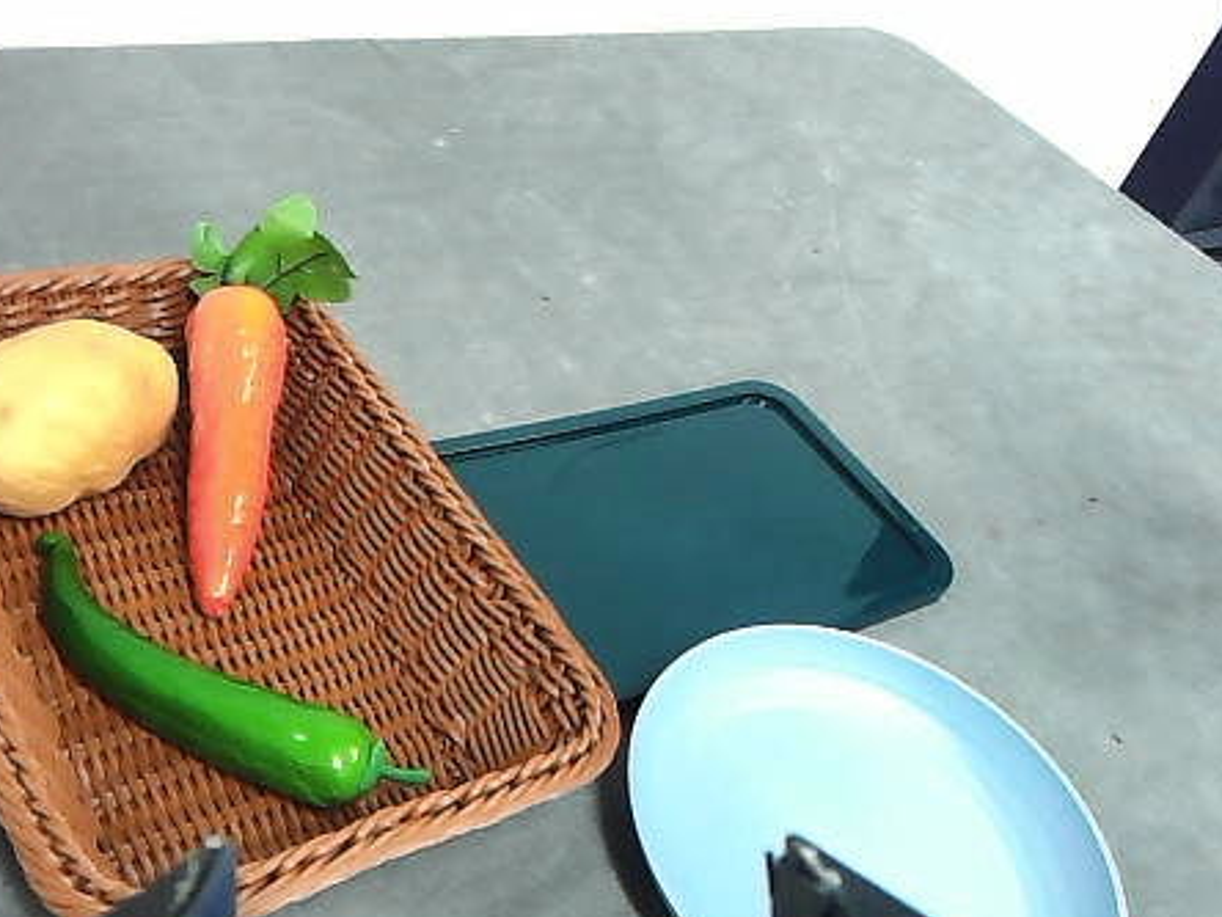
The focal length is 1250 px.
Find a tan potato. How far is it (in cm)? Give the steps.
Position in the image: (56, 411)
Edges: (26, 330), (93, 493)
Size in pixels = √((93 − 26)² + (493 − 330)²) = 176 px
True size ≈ 6.3 cm
Depth = focal length × true size / size in pixels = 1250 × 6.3 / 176 = 44.7 cm
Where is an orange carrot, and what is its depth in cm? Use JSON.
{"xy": [227, 439], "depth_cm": 47.6}
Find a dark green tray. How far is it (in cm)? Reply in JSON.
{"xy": [692, 519], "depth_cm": 59.3}
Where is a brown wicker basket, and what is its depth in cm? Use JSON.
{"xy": [463, 557], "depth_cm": 45.8}
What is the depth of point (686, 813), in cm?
47.0
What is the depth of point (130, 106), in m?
0.712
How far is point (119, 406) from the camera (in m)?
0.462
